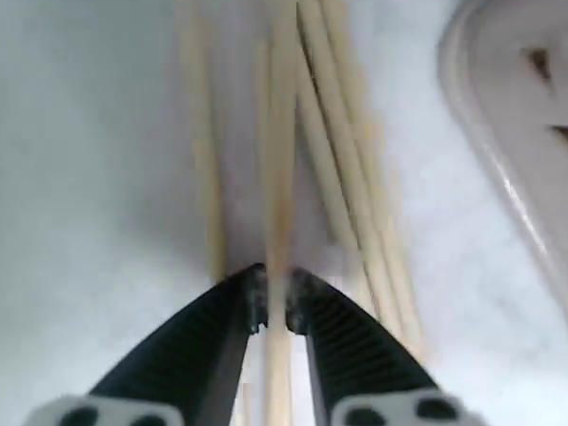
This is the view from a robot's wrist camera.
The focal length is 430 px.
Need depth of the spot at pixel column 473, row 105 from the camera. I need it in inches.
4.8 in
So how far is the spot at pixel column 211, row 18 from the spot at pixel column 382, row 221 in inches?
2.9 in
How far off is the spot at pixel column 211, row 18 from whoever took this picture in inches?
4.4 in
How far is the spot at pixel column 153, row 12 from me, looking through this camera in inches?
4.3 in
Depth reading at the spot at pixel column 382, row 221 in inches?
5.0 in
